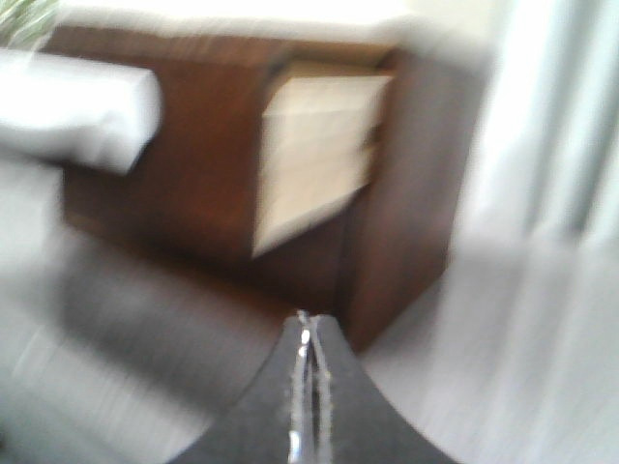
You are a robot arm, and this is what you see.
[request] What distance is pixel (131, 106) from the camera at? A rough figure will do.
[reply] Roughly 21 centimetres.
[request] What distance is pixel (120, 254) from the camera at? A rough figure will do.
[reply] Roughly 44 centimetres.
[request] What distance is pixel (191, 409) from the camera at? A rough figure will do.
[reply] Roughly 27 centimetres.
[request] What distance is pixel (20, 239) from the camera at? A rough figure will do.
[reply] Roughly 47 centimetres.
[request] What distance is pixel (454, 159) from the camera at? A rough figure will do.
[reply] Roughly 42 centimetres.
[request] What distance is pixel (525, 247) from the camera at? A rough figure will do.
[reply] Roughly 62 centimetres.
